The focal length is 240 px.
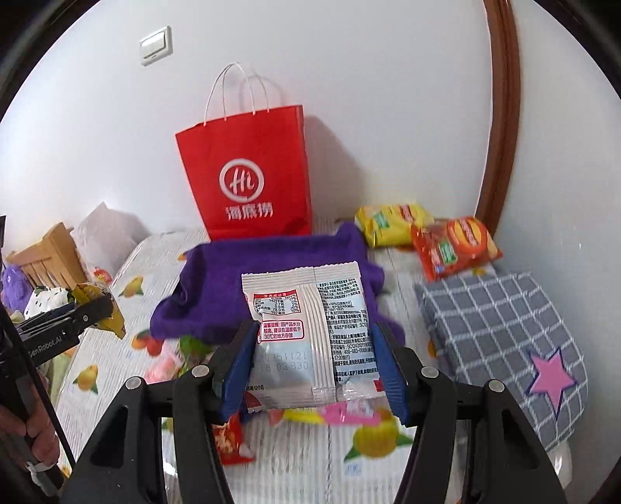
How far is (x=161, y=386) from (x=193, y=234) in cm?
58.2

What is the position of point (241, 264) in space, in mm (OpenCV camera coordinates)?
(-144, 1, 450)

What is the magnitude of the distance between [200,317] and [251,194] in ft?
0.77

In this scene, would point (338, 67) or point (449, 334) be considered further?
point (338, 67)

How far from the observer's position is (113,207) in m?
0.53

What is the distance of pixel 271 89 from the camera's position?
38.4 centimetres

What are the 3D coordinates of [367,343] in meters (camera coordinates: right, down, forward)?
(0.025, 0.038, 0.108)

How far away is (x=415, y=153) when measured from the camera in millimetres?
471

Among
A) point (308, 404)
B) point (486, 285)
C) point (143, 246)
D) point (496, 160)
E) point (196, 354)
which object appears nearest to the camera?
point (308, 404)

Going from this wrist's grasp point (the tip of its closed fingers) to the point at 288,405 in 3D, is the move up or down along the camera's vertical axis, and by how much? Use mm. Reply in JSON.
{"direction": "down", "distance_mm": 27}

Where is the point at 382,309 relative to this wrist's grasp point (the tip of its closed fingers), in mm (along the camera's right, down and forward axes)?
(104, 34, 228)

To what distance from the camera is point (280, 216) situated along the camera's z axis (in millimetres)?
448

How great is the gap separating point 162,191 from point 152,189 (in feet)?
0.12

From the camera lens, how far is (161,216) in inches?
22.28

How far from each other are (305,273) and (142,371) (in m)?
0.35

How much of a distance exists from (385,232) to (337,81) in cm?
32.5

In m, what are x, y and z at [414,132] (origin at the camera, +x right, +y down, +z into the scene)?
(0.219, -0.292, 0.439)

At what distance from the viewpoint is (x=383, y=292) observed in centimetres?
38.4

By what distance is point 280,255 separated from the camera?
1.510 feet

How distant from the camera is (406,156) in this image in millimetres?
477

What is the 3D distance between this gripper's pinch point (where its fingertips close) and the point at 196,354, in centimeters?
21.9

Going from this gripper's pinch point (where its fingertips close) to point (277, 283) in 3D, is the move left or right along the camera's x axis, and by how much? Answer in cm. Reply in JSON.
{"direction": "left", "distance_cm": 2.2}

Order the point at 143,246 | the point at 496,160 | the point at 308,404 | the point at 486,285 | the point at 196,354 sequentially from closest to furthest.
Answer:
the point at 308,404 < the point at 196,354 < the point at 486,285 < the point at 496,160 < the point at 143,246

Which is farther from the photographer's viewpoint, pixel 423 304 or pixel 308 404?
pixel 423 304

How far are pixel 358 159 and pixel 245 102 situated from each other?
0.28 meters

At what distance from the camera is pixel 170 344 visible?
32.0 cm

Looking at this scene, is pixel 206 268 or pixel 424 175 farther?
pixel 424 175
